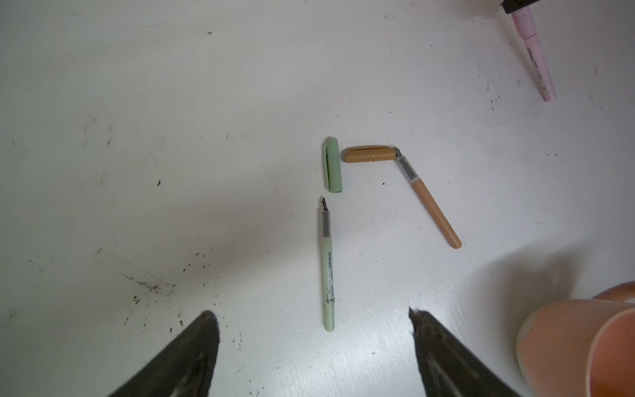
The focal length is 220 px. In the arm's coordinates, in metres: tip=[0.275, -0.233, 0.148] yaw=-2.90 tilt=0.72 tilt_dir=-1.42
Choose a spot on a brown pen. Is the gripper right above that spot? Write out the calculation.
Brown pen: at (434, 209)
Where the gripper would land: (303, 287)
Gap right in the picture ~ 0.142 m
Gap up in the picture ~ 0.075 m
Picture right, in the arm's axes = (cos(yaw), sin(yaw)) = (cos(-2.90), sin(-2.90)) = (-0.971, -0.239)
Picture up, in the arm's axes = (-sin(yaw), cos(yaw)) = (0.239, -0.971)
Move = gap right * picture right + gap up * picture up = 0.142 * (-0.971, -0.239) + 0.075 * (0.239, -0.971) = (-0.120, -0.107) m
Goal = tip + move = (0.275, -0.233) + (-0.120, -0.107) = (0.155, -0.340) m
Length of the move = sqrt((-0.120)**2 + (-0.107)**2) = 0.161 m
Lined up (within 0.02 m)? 0.161 >= 0.02, so no
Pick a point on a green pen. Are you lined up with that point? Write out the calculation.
Green pen: at (328, 275)
Where the gripper would land: (303, 287)
Gap right in the picture ~ 0.025 m
Gap up in the picture ~ 0.011 m
Picture right, in the arm's axes = (cos(yaw), sin(yaw)) = (cos(-2.90), sin(-2.90)) = (-0.971, -0.239)
Picture up, in the arm's axes = (-sin(yaw), cos(yaw)) = (0.239, -0.971)
Move = gap right * picture right + gap up * picture up = 0.025 * (-0.971, -0.239) + 0.011 * (0.239, -0.971) = (-0.022, -0.017) m
Goal = tip + move = (0.275, -0.233) + (-0.022, -0.017) = (0.253, -0.250) m
Length of the move = sqrt((-0.022)**2 + (-0.017)**2) = 0.028 m
Lined up (within 0.02 m)? 0.028 >= 0.02, so no
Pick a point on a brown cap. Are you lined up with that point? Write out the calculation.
Brown cap: at (369, 153)
Where the gripper would land: (303, 287)
Gap right in the picture ~ 0.072 m
Gap up in the picture ~ 0.134 m
Picture right, in the arm's axes = (cos(yaw), sin(yaw)) = (cos(-2.90), sin(-2.90)) = (-0.971, -0.239)
Picture up, in the arm's axes = (-sin(yaw), cos(yaw)) = (0.239, -0.971)
Move = gap right * picture right + gap up * picture up = 0.072 * (-0.971, -0.239) + 0.134 * (0.239, -0.971) = (-0.038, -0.147) m
Goal = tip + move = (0.275, -0.233) + (-0.038, -0.147) = (0.237, -0.380) m
Length of the move = sqrt((-0.038)**2 + (-0.147)**2) = 0.152 m
Lined up (within 0.02 m)? 0.152 >= 0.02, so no
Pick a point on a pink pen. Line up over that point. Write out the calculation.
Pink pen: at (537, 62)
Where the gripper would land: (303, 287)
Gap right in the picture ~ 0.296 m
Gap up in the picture ~ 0.253 m
Picture right, in the arm's axes = (cos(yaw), sin(yaw)) = (cos(-2.90), sin(-2.90)) = (-0.971, -0.239)
Picture up, in the arm's axes = (-sin(yaw), cos(yaw)) = (0.239, -0.971)
Move = gap right * picture right + gap up * picture up = 0.296 * (-0.971, -0.239) + 0.253 * (0.239, -0.971) = (-0.227, -0.316) m
Goal = tip + move = (0.275, -0.233) + (-0.227, -0.316) = (0.048, -0.549) m
Length of the move = sqrt((-0.227)**2 + (-0.316)**2) = 0.389 m
Lined up already (within 0.02 m)? 0.389 >= 0.02, so no
